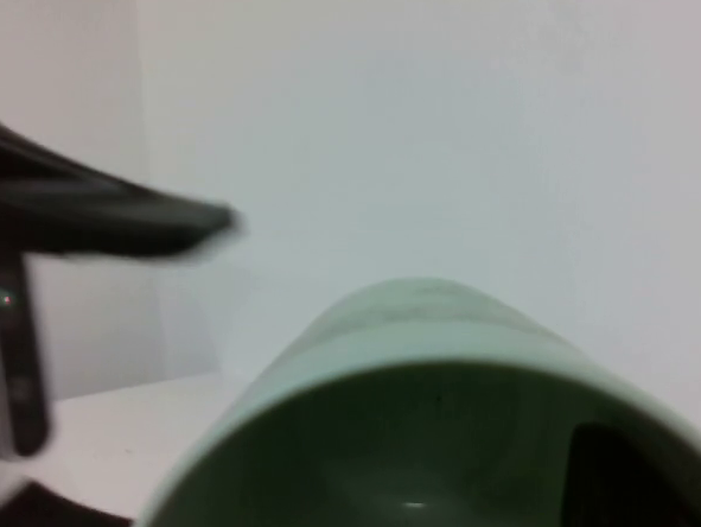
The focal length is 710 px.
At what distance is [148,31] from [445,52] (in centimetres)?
36.5

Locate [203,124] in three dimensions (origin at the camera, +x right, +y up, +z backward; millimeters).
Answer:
(-149, 141, -728)

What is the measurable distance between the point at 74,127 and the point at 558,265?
51.9 centimetres

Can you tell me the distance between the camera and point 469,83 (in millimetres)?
540

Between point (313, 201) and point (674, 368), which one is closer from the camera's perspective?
point (674, 368)

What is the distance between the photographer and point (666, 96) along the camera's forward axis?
45.8cm

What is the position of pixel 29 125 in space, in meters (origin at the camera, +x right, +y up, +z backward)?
(-0.324, 0.140, -0.727)

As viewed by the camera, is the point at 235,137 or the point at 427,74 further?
the point at 235,137

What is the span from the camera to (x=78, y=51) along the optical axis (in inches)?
29.73

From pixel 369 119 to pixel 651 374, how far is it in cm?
29.2

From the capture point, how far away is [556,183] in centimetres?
51.0

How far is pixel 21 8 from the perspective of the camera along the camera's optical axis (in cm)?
71.5

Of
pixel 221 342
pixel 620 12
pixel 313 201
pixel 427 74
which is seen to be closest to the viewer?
pixel 620 12

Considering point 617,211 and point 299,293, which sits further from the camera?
point 299,293

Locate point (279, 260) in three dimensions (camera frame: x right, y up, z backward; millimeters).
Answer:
(-69, 3, -690)

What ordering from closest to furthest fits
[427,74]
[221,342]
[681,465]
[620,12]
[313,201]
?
[681,465] < [620,12] < [427,74] < [313,201] < [221,342]

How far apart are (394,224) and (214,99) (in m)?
0.244

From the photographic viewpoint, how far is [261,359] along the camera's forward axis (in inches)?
28.67

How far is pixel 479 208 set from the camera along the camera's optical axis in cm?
54.9

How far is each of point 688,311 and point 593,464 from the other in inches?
16.29

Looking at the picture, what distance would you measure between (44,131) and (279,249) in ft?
0.912

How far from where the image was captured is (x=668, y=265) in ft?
1.549

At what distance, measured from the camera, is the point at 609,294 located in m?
0.498
